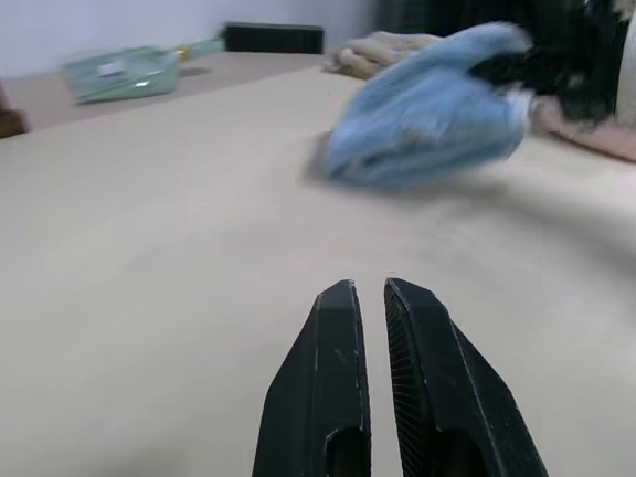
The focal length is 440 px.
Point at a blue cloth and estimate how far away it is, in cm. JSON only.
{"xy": [424, 122], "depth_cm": 30.2}
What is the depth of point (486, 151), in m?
0.309
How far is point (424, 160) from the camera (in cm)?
32.1
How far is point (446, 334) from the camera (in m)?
0.072
